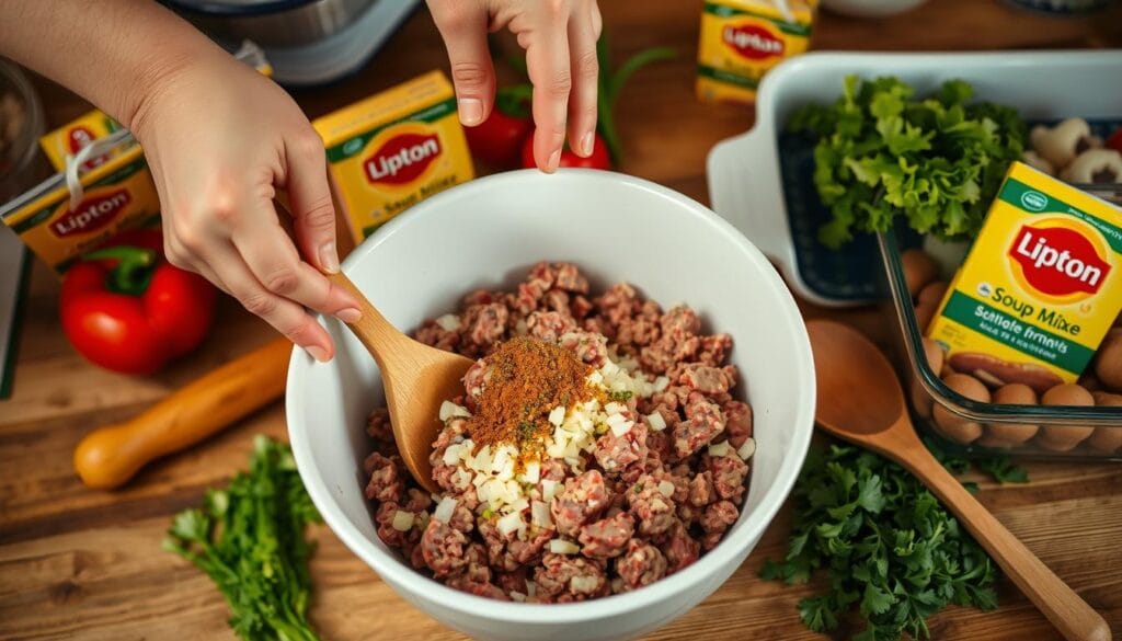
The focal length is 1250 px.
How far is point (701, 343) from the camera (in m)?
0.68
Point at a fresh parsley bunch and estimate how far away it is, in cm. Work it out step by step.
Location: (907, 156)
Edge pixels: (815, 161), (1020, 153)
Size in pixels = √((1020 − 815)² + (161 − 153)²) = 205 px
Real size ≈ 12.0 cm
Depth = focal length × real size ÷ size in pixels = 1250 × 12.0 ÷ 205 = 73.2 cm
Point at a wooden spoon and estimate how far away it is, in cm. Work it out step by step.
Location: (408, 379)
Edge pixels: (279, 199), (438, 490)
Size in pixels = √((438 − 279)² + (490 − 199)²) = 332 px
Real size ≈ 16.9 cm
Depth = focal length × real size ÷ size in pixels = 1250 × 16.9 ÷ 332 = 63.6 cm
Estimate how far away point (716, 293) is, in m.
0.67
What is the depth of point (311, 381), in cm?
61.7
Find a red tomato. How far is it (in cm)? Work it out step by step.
Location: (134, 306)
Edge pixels: (59, 296), (213, 316)
Size in pixels = √((213 − 59)² + (316 − 296)²) = 155 px
Real size ≈ 9.0 cm
Depth = focal length × real size ÷ size in pixels = 1250 × 9.0 ÷ 155 = 72.6 cm
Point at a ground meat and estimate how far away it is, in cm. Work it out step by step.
Location: (609, 482)
Edge pixels: (401, 549), (734, 367)
Size in pixels = √((734 − 401)² + (549 − 367)²) = 379 px
Real size ≈ 18.9 cm
Depth = focal length × real size ÷ size in pixels = 1250 × 18.9 ÷ 379 = 62.3 cm
